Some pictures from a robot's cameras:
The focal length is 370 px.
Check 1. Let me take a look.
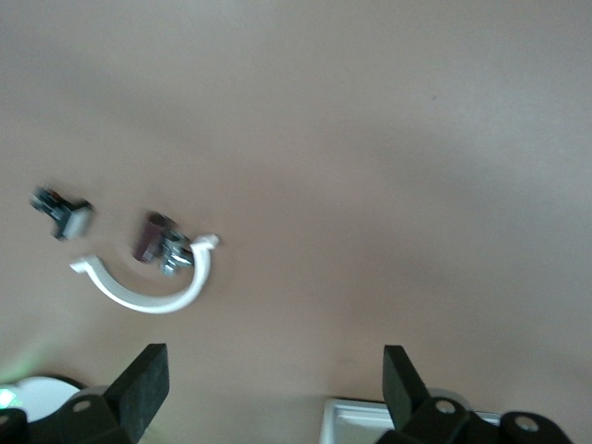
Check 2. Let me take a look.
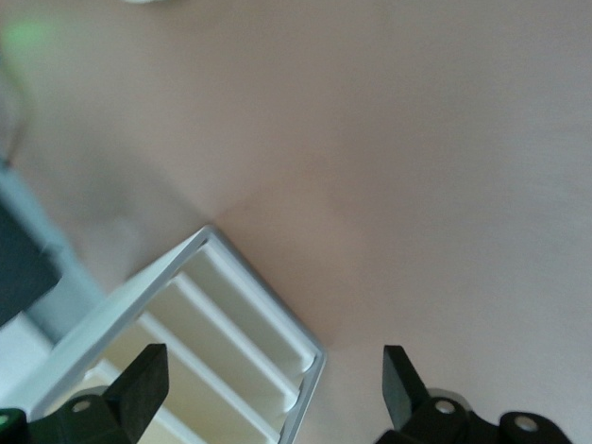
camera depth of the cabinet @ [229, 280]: 0.530 m.
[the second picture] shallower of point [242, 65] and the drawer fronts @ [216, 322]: Point [242, 65].
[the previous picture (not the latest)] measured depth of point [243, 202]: 0.453 m.
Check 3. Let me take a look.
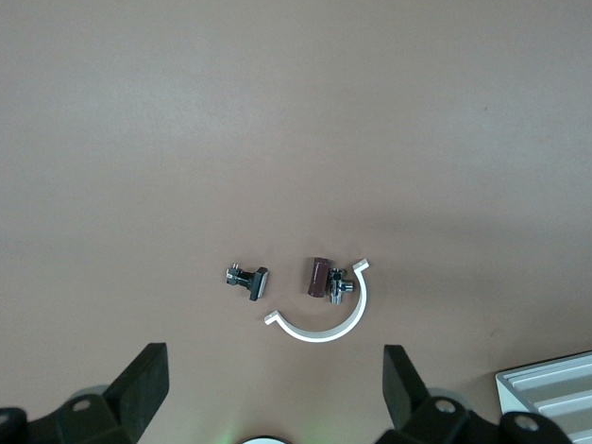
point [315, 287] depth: 0.596 m.
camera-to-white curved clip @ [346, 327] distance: 0.612 m.
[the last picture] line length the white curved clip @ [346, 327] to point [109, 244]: 0.421 m.
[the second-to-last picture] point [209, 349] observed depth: 0.503 m.
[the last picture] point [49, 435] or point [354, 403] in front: Point [49, 435].
